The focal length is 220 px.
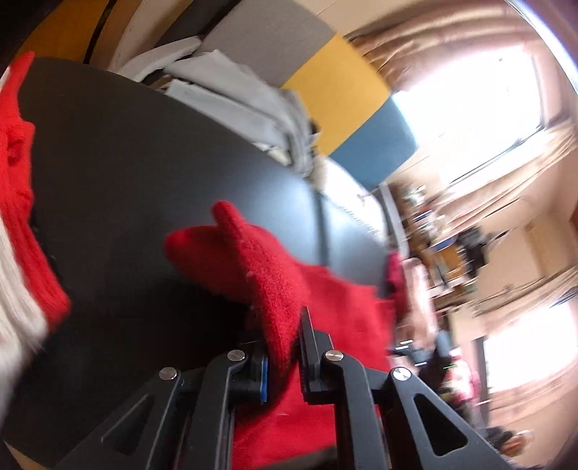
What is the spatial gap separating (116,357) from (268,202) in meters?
0.30

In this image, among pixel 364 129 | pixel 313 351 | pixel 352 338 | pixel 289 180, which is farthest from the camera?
pixel 364 129

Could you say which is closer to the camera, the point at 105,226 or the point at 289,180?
the point at 105,226

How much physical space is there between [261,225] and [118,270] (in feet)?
0.67

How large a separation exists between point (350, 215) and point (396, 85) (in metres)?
0.79

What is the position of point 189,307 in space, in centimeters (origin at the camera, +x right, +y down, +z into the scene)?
(-9.3, 5.5, 20.0)

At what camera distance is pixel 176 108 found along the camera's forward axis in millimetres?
289

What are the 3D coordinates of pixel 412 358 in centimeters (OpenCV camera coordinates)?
(27.7, 23.0, 38.2)

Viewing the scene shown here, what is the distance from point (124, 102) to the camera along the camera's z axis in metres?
0.22

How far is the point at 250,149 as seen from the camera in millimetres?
379

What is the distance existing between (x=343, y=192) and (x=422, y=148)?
0.96 metres

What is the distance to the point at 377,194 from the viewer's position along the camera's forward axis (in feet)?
3.83

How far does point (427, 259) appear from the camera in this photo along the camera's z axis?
134.6cm

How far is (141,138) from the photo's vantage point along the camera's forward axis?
224 millimetres

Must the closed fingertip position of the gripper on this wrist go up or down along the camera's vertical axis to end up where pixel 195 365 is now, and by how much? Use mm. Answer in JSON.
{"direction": "down", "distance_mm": 72}

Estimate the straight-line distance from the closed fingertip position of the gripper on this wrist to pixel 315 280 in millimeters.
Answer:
171

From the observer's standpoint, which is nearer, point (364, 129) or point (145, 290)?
point (145, 290)

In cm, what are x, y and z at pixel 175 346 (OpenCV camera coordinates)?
(-10.0, 8.7, 17.4)

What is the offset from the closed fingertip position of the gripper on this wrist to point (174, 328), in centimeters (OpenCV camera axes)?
(-10.2, 3.7, 5.0)

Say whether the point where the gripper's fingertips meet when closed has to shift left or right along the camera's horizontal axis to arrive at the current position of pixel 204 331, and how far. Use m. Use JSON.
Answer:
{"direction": "left", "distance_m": 0.078}

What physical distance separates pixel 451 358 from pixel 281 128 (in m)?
0.73

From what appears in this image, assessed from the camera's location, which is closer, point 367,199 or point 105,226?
point 105,226

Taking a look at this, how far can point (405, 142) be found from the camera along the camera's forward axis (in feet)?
3.08

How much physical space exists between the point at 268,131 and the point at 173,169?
424 millimetres

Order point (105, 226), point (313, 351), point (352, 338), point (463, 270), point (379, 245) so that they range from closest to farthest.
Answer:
point (313, 351) < point (105, 226) < point (352, 338) < point (379, 245) < point (463, 270)

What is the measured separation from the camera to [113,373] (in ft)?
0.40

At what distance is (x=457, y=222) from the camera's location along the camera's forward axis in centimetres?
143.9
